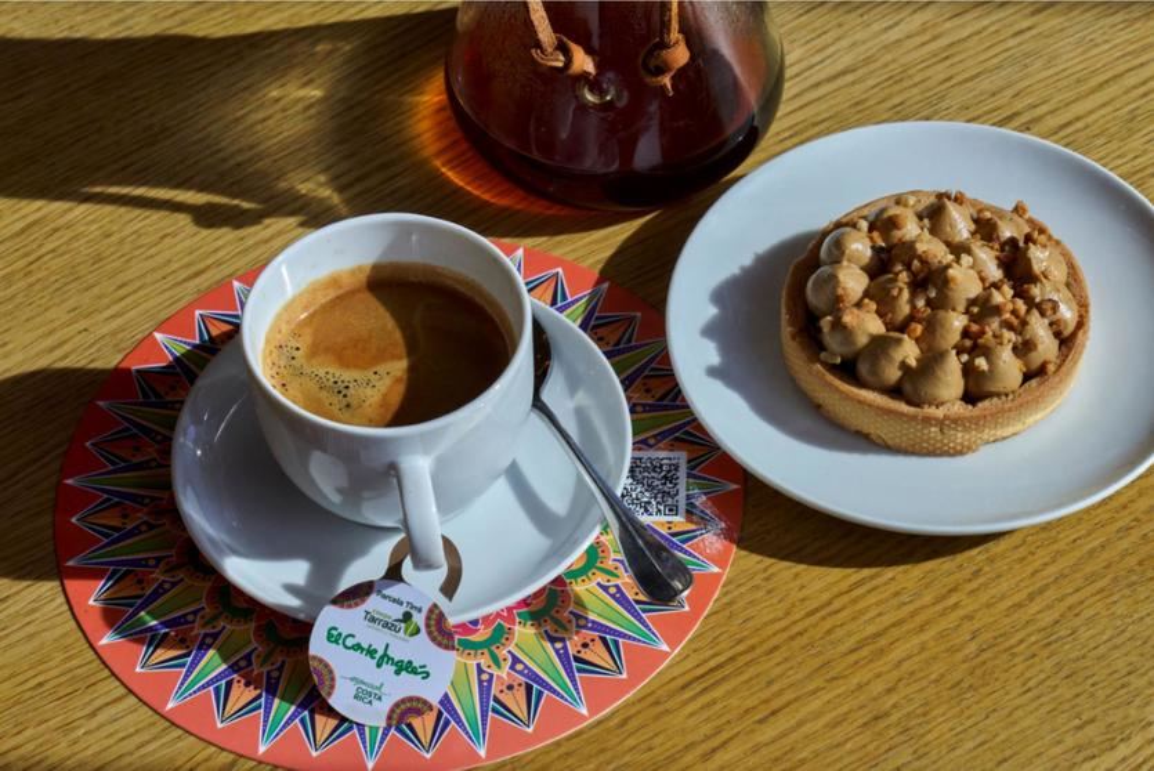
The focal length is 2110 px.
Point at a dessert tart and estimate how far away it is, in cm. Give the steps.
Pixel: (936, 321)
Edge pixels: (781, 326), (1088, 321)
Span in pixels = sqrt((1088 - 781)**2 + (326 - 321)**2) = 307 px
True span ~ 10.1 cm
Distance = focal length * true span / span in pixels = 2110 * 10.1 / 307 = 69.4 cm
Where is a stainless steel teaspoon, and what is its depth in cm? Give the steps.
Pixel: (619, 516)
Edge pixels: (534, 319), (675, 601)
Span in pixels = sqrt((675 - 534)**2 + (601 - 319)**2) = 315 px
True span ~ 10.0 cm
Distance = focal length * true span / span in pixels = 2110 * 10.0 / 315 = 67.0 cm
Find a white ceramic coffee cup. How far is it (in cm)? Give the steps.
Pixel: (398, 452)
Edge pixels: (373, 214), (415, 565)
Span in pixels = sqrt((415 - 373)**2 + (565 - 214)**2) = 354 px
True span ~ 10.9 cm
Distance = focal length * true span / span in pixels = 2110 * 10.9 / 354 = 65.0 cm
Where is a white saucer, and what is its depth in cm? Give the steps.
Pixel: (351, 551)
Edge pixels: (181, 514), (625, 473)
Span in pixels = sqrt((625 - 181)**2 + (514 - 473)**2) = 446 px
True span ~ 14.4 cm
Distance = focal length * true span / span in pixels = 2110 * 14.4 / 446 = 68.1 cm
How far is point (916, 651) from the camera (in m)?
0.672
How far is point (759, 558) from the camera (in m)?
0.692
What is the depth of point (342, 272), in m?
0.692
